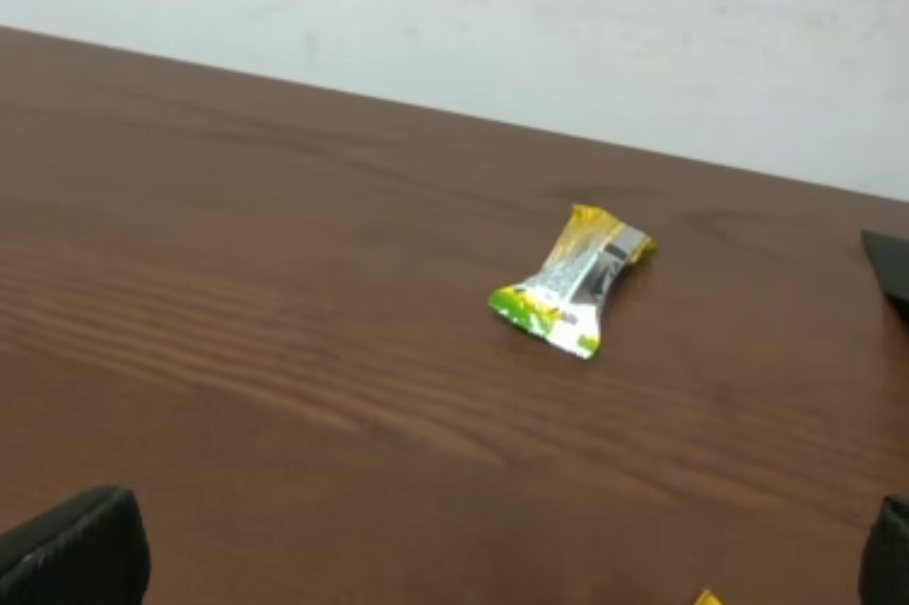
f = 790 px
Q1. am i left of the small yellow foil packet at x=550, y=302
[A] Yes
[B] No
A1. A

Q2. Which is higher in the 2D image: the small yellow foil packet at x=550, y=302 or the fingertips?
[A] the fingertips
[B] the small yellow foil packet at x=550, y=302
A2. B

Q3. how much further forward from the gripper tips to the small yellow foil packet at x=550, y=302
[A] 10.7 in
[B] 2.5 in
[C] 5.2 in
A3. A

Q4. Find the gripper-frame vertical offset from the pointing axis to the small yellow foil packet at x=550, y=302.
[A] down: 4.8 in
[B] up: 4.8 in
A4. A

